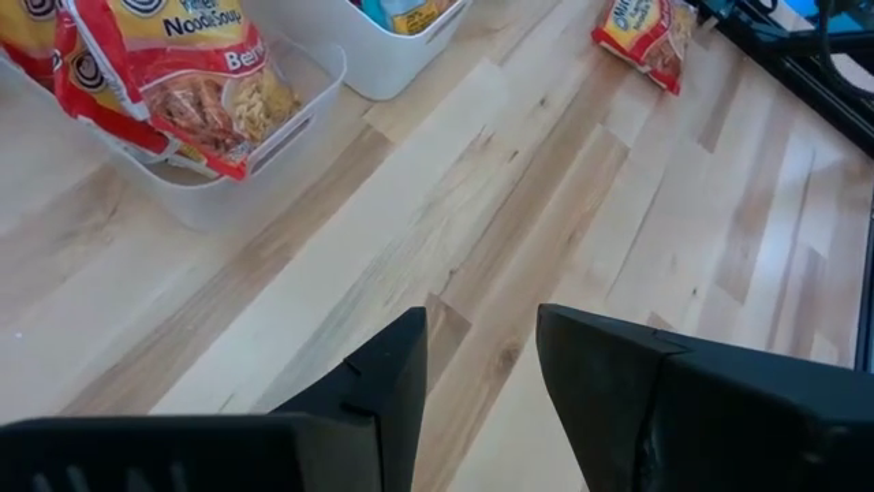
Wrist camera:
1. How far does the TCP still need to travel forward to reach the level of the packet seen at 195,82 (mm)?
roughly 148 mm
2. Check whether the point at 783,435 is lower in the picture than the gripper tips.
yes
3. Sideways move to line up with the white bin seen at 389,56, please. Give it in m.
left by 0.048 m
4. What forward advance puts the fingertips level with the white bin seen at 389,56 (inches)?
roughly 10.0 in
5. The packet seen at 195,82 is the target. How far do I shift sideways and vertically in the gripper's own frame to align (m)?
left by 0.139 m, up by 0.060 m
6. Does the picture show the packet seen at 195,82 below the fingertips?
no
